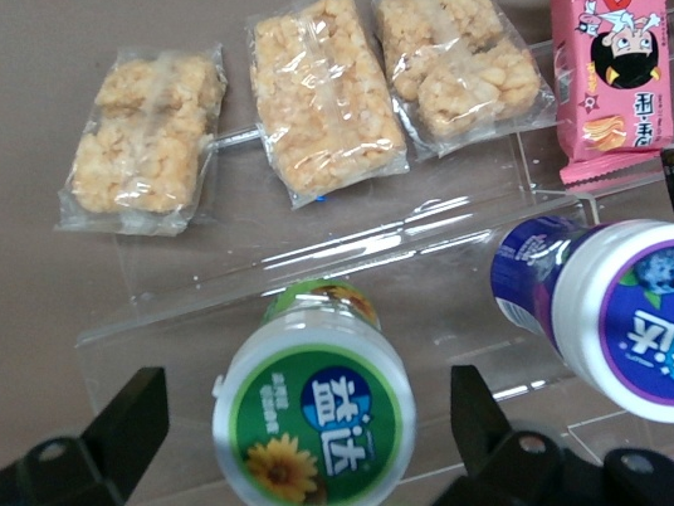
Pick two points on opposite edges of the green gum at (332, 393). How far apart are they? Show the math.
True size ≈ 5.3 cm
Opposite edges: (213, 393), (411, 393)
Size in the image = 411 - 213 = 198 px
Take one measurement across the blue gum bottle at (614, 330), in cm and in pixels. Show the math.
True size ≈ 5.0 cm
Opposite edges: (613, 401), (618, 223)
Size in the image = √((618 - 613)² + (401 - 223)²) = 178 px
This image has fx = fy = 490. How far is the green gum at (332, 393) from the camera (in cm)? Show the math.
Distance from the camera = focal length × true size / size in the image = 490 × 5.3 / 198 = 13.1 cm
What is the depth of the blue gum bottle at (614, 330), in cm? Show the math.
Distance from the camera = focal length × true size / size in the image = 490 × 5.0 / 178 = 13.8 cm
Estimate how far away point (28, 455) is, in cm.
9.5
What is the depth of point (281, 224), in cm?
29.5
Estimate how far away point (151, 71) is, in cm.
27.0
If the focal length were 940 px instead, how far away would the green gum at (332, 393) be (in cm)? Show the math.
Distance from the camera = focal length × true size / size in the image = 940 × 5.3 / 198 = 25.2 cm
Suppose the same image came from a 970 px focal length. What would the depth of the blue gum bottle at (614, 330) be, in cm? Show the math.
Distance from the camera = focal length × true size / size in the image = 970 × 5.0 / 178 = 27.2 cm
